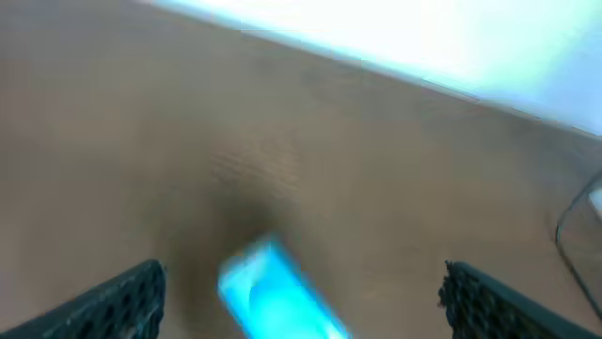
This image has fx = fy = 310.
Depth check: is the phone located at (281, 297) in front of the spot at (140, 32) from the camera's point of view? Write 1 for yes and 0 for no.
1
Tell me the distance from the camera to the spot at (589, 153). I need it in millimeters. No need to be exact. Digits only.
667
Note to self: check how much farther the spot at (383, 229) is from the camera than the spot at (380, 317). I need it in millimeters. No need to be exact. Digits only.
67
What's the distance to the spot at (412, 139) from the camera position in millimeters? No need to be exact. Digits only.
508
